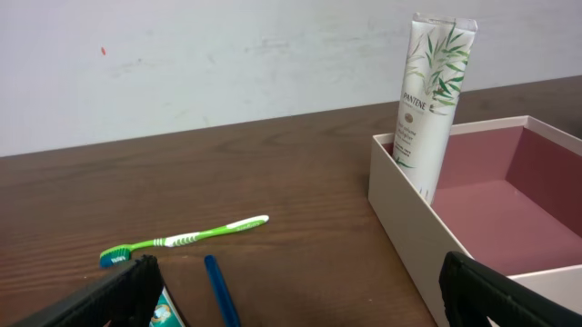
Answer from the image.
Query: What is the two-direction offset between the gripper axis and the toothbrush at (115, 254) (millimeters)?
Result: left: 190 and down: 153
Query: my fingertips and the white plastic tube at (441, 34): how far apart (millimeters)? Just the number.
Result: 222
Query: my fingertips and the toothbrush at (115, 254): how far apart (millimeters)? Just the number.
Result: 296
